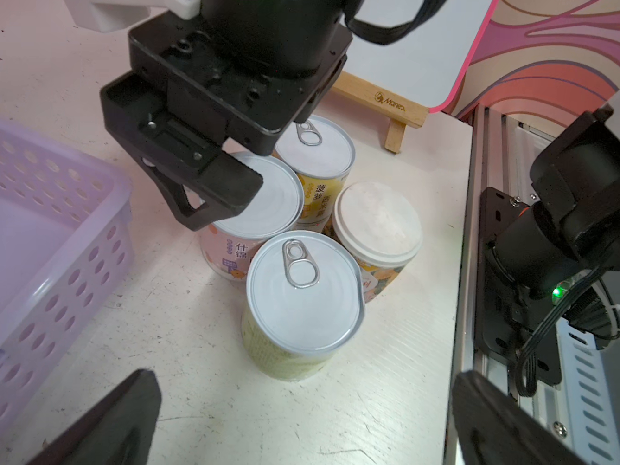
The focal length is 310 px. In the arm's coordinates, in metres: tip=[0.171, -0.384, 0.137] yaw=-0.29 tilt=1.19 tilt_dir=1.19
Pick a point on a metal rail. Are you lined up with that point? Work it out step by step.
Metal rail: pixel (470, 275)
Spot straight below the gripper: (259, 442)
Error right in the image ≈ 0.188 m
Error up in the image ≈ 0.127 m
Image right, in the arm's axes = (cos(yaw), sin(yaw)) = (cos(-0.29), sin(-0.29)) = (0.958, -0.286)
Image up, in the arm's axes = (-sin(yaw), cos(yaw)) = (0.286, 0.958)
Move = error right × image right + error up × image up = 0.188 × (0.958, -0.286) + 0.127 × (0.286, 0.958) = (0.216, 0.068) m
Target = tip + move = (0.171, -0.384) + (0.216, 0.068) = (0.387, -0.316) m
Length of the move = √(0.216² + 0.068²) = 0.226 m
Lined up (within 0.02 m)? 0.226 ≥ 0.02, so no
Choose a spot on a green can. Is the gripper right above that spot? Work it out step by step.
Green can: pixel (303, 294)
Spot straight below the gripper: (259, 442)
Error right in the image ≈ 0.014 m
Error up in the image ≈ 0.063 m
Image right, in the arm's axes = (cos(yaw), sin(yaw)) = (cos(-0.29), sin(-0.29)) = (0.958, -0.286)
Image up, in the arm's axes = (-sin(yaw), cos(yaw)) = (0.286, 0.958)
Move = error right × image right + error up × image up = 0.014 × (0.958, -0.286) + 0.063 × (0.286, 0.958) = (0.031, 0.056) m
Target = tip + move = (0.171, -0.384) + (0.031, 0.056) = (0.202, -0.328) m
Length of the move = √(0.031² + 0.056²) = 0.064 m
Lined up (within 0.02 m)? 0.064 ≥ 0.02, so no
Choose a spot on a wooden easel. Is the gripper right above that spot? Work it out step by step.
Wooden easel: pixel (392, 115)
Spot straight below the gripper: (259, 442)
Error right in the image ≈ 0.117 m
Error up in the image ≈ 0.285 m
Image right, in the arm's axes = (cos(yaw), sin(yaw)) = (cos(-0.29), sin(-0.29)) = (0.958, -0.286)
Image up, in the arm's axes = (-sin(yaw), cos(yaw)) = (0.286, 0.958)
Move = error right × image right + error up × image up = 0.117 × (0.958, -0.286) + 0.285 × (0.286, 0.958) = (0.194, 0.240) m
Target = tip + move = (0.171, -0.384) + (0.194, 0.240) = (0.365, -0.144) m
Length of the move = √(0.194² + 0.240²) = 0.309 m
Lined up (within 0.02 m)? 0.309 ≥ 0.02, so no
